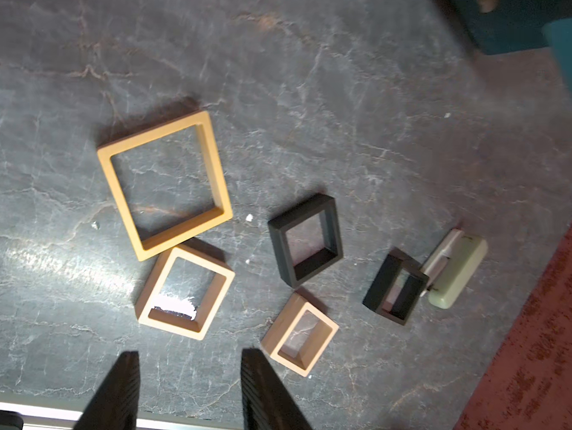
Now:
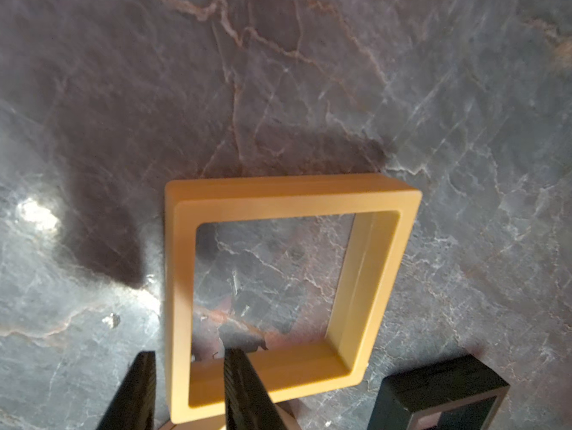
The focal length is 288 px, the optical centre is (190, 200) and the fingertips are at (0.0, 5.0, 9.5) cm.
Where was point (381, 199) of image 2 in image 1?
[189, 120]
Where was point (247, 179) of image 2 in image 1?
[130, 134]
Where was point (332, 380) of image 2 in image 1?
[215, 218]
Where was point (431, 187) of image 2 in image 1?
[231, 107]
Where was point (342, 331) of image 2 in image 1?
[215, 195]
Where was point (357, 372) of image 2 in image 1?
[228, 210]
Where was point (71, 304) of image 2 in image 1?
[73, 222]
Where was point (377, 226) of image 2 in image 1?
[201, 134]
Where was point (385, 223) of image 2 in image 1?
[201, 131]
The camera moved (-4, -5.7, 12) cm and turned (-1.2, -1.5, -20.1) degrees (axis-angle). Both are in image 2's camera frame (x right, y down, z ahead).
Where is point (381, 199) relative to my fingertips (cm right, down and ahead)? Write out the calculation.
Match in image 1: (189, 120)
Lens distortion: small
With the camera's turn undone = (189, 120) rotated by (1.2, 1.5, 20.1) degrees = (225, 119)
Shift in x = 225 - 381 = -156 px
Pixels from centre = 225 - 190 = 35 px
Depth = (focal length * move right - pixels from centre * move ahead) / shift = (288 * (-4) - 35 * 12) / (-156) = (-1152 - 420) / (-156) = -1572 / (-156) = 10.1 cm
Right of the camera = (x - centre x) * depth / focal length = (381 - 190) * 10.1 / 288 = 6.7 cm
Down from the camera = (y - centre y) * depth / focal length = (199 - 200) * 10.1 / 288 = 0.0 cm
From the fingertips = (right, down, depth) - fingertips = (6.7, 0.0, 10.1) - (0.0, 5.0, 9.5) = (6.7, -5.0, 0.6) cm
Between the fingers? no
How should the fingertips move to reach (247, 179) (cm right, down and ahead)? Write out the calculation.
Match in image 1: (130, 134)
Lens distortion: small
With the camera's turn undone = (130, 134) rotated by (1.2, 1.5, 20.1) degrees = (165, 113)
Shift in x = 165 - 247 = -82 px
Pixels from centre = 165 - 190 = -25 px
Depth = (focal length * move right - pixels from centre * move ahead) / shift = (288 * (-4) - (-25) * 12) / (-82) = (-1152 - (-300)) / (-82) = -852 / (-82) = 10.4 cm
Right of the camera = (x - centre x) * depth / focal length = (247 - 190) * 10.4 / 288 = 2.1 cm
Down from the camera = (y - centre y) * depth / focal length = (179 - 200) * 10.4 / 288 = -0.8 cm
From the fingertips = (right, down, depth) - fingertips = (2.1, -0.8, 10.4) - (0.0, 5.0, 9.5) = (2.1, -5.8, 0.9) cm
Between the fingers? no
